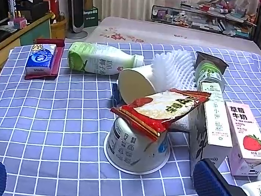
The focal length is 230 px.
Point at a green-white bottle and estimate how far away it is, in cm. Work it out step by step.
Pixel: (98, 59)
Edge pixels: (103, 75), (107, 45)
Size in the image = √((107 - 103)² + (75 - 45)²) = 30 px
Real size ≈ 6.0 cm
Depth = focal length · real size / size in the image = 230 · 6.0 / 30 = 46.0 cm
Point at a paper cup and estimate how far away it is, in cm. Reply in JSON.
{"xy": [136, 85], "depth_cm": 35.7}
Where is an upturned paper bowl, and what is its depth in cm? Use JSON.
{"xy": [136, 149], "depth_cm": 26.5}
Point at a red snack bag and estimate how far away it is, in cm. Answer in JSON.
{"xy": [158, 111], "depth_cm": 26.2}
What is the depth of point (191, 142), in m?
0.300
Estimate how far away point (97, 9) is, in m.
2.747
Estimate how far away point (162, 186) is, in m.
0.260
